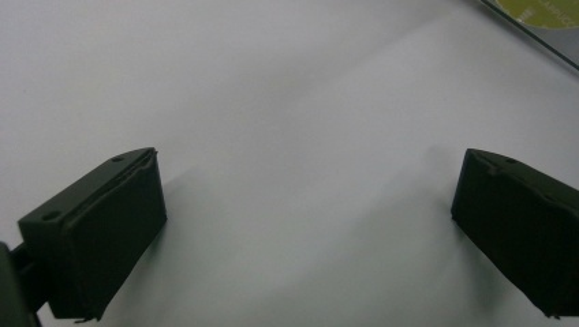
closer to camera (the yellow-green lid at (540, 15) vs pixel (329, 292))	Pixel (329, 292)
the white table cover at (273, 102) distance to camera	114 mm
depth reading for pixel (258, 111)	112 mm
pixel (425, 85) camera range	118 mm
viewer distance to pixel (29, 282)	52 mm
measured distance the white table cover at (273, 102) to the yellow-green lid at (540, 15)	109 mm
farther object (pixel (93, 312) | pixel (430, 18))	Pixel (430, 18)
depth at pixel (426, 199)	100 mm
